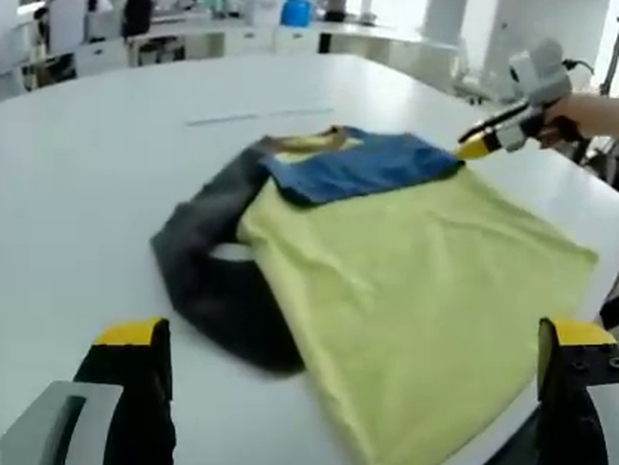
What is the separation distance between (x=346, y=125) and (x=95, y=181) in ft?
1.378

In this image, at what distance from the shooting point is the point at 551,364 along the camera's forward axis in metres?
0.074

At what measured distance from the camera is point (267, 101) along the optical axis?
595 mm

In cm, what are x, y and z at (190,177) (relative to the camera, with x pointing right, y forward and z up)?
(-15.1, 37.4, 6.5)

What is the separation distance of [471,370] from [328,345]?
10.9 cm

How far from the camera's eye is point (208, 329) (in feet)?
0.727

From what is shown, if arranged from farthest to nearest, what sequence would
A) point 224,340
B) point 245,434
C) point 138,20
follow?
point 138,20, point 224,340, point 245,434

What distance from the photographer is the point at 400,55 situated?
275.5cm

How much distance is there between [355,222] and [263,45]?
7.785 ft

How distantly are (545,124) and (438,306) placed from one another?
267 millimetres

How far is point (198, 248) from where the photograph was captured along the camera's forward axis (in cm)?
25.5

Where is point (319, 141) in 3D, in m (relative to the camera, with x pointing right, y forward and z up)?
(0.014, 0.450, 0.132)

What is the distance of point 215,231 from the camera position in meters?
0.273

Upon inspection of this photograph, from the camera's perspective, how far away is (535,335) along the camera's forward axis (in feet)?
0.707

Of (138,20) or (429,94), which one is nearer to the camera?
(429,94)

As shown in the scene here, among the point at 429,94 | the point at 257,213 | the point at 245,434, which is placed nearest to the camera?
the point at 245,434

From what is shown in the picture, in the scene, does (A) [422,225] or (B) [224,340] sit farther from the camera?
(A) [422,225]

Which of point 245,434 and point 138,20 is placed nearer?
point 245,434

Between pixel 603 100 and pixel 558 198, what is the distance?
20.3cm

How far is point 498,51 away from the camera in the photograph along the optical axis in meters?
3.425

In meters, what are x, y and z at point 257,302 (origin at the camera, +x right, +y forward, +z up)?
(-0.040, 0.233, -0.053)

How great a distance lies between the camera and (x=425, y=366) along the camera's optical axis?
205 millimetres

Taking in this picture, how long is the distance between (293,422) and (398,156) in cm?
37.4
